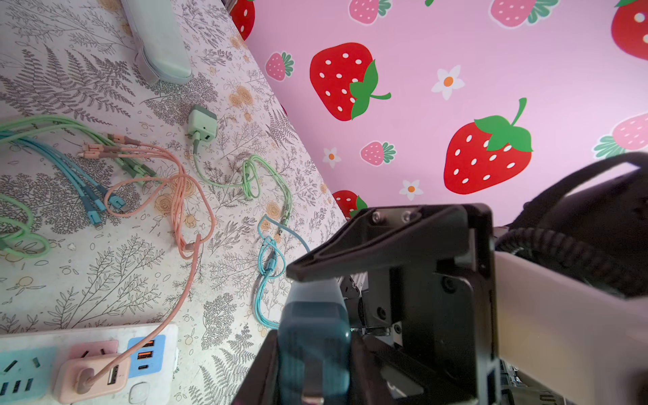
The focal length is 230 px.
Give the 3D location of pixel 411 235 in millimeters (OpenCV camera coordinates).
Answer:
(42, 10, 99)

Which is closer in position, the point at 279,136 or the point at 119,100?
the point at 119,100

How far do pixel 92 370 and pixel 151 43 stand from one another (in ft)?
1.300

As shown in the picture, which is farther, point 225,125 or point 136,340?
point 225,125

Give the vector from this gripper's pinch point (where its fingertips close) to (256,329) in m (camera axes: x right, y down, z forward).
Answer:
(-0.095, 0.131, 0.284)

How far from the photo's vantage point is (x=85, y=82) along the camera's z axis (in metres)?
0.298

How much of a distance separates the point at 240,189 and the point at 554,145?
67.1 cm

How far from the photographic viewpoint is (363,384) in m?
0.066

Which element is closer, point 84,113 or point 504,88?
point 84,113

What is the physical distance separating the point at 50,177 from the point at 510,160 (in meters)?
0.806

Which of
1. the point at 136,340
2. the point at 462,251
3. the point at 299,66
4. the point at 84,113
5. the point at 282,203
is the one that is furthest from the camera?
the point at 299,66

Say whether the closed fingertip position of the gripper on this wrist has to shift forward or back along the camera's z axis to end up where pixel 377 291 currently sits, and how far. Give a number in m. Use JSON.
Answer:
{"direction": "forward", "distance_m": 0.061}

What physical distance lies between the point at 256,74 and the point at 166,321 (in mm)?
561

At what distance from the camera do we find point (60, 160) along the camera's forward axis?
25.4cm

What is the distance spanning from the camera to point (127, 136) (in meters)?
0.316

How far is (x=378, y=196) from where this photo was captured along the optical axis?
0.716 meters

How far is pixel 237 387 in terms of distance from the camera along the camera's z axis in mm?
329

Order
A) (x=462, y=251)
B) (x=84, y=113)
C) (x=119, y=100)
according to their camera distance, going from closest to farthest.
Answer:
1. (x=462, y=251)
2. (x=84, y=113)
3. (x=119, y=100)

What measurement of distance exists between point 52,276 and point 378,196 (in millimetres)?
682

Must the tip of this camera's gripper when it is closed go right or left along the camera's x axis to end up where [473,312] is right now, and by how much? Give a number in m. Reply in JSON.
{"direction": "right", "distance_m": 0.075}

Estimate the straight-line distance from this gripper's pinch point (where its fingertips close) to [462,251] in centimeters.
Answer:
7.7

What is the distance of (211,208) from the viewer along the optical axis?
1.248ft

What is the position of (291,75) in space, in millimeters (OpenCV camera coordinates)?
(-65, -366, 648)

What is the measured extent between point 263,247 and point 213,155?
184 millimetres

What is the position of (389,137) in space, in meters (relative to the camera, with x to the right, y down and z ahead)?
(0.204, -0.191, 0.618)

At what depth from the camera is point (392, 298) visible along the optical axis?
0.478 ft

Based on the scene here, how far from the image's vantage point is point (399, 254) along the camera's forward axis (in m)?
0.098
